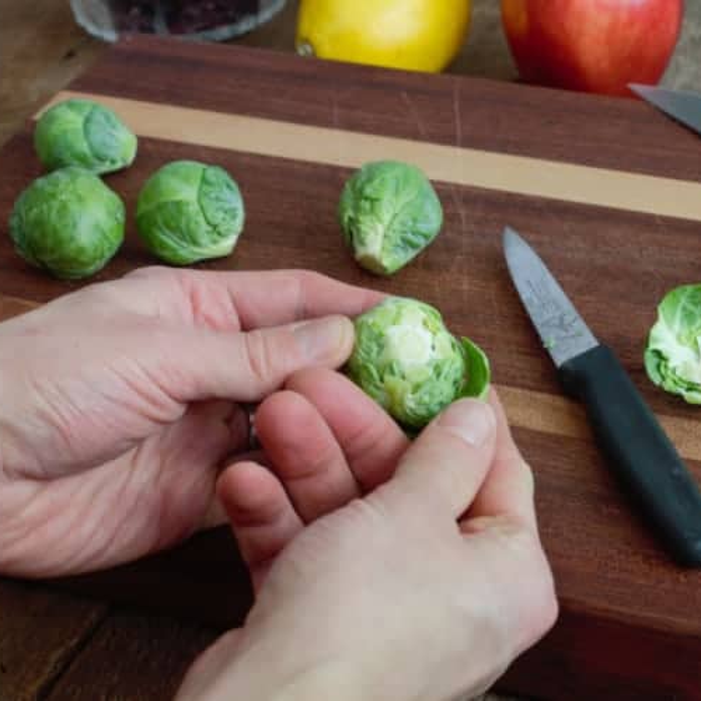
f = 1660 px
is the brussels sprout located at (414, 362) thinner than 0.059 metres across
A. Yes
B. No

A.

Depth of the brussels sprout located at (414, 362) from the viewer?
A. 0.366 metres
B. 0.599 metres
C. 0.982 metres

B.

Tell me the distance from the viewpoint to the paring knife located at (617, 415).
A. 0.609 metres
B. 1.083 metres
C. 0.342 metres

A.

